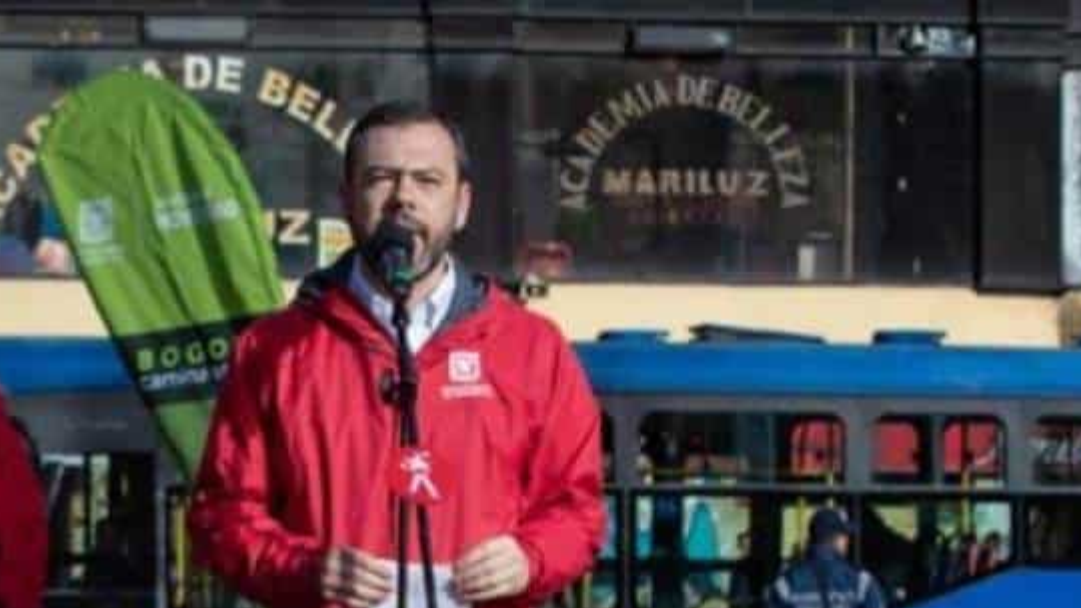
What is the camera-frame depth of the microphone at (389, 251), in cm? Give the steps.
Edge pixels: (371, 234), (422, 276)
Actual size parallel to the image plane ≈ 10.9 cm
Size in pixels = √((422 - 371)² + (276 - 234)²) = 66 px
Focal length ≈ 4450 px
Depth = focal length · actual size / size in pixels = 4450 · 10.9 / 66 = 734.9 cm
